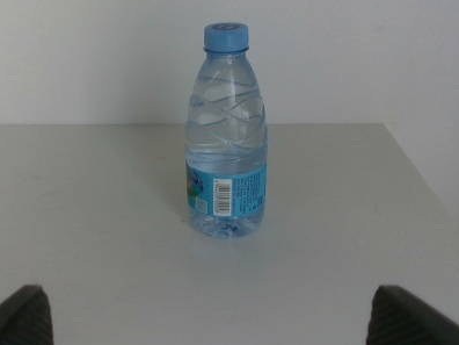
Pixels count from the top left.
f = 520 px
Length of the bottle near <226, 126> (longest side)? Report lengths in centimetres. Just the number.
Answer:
15.9
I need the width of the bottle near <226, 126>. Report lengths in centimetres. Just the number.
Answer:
5.9
